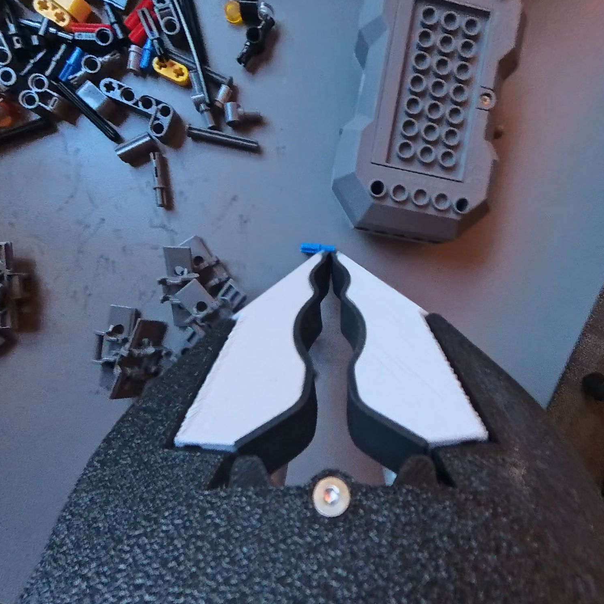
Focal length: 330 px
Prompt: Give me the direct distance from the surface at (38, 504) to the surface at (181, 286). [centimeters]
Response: 12 cm

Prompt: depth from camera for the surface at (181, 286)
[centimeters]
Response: 15 cm

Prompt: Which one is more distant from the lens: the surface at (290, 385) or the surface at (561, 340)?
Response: The surface at (561, 340)

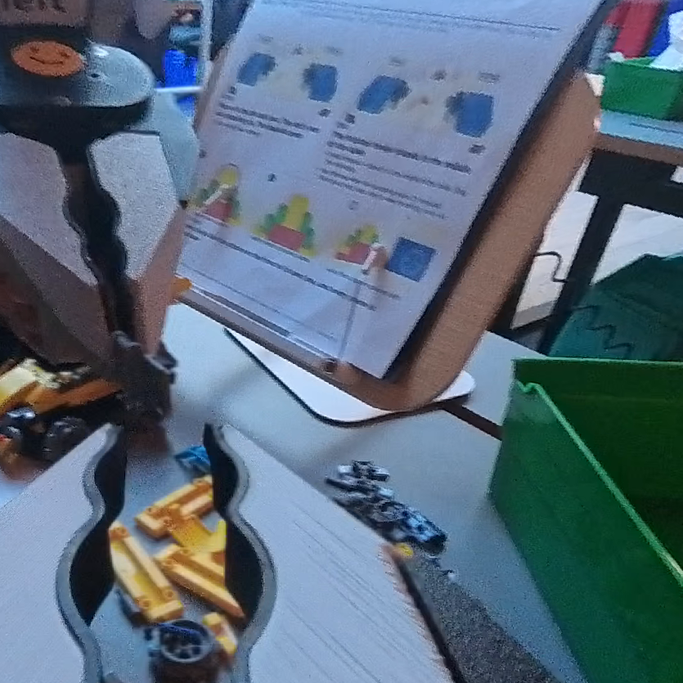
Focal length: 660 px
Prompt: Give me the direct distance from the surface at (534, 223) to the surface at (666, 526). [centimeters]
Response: 23 cm

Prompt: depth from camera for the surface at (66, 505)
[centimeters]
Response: 10 cm

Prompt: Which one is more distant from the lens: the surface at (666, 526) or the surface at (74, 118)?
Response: The surface at (666, 526)

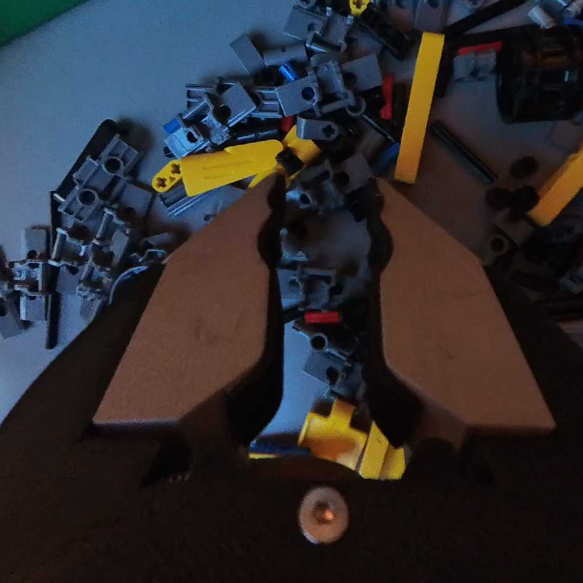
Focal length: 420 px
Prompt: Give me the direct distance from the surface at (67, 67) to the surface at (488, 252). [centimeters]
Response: 18 cm

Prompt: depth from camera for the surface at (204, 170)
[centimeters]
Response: 16 cm

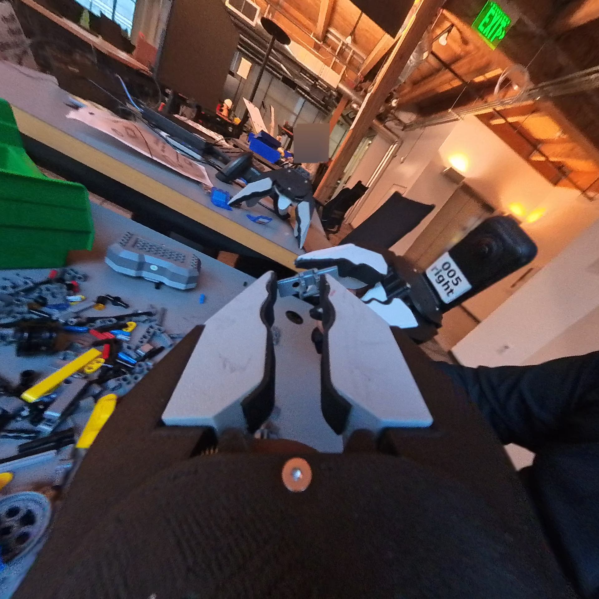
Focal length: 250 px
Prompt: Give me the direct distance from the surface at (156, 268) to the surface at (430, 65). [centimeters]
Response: 606 cm

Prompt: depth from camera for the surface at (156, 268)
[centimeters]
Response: 31 cm

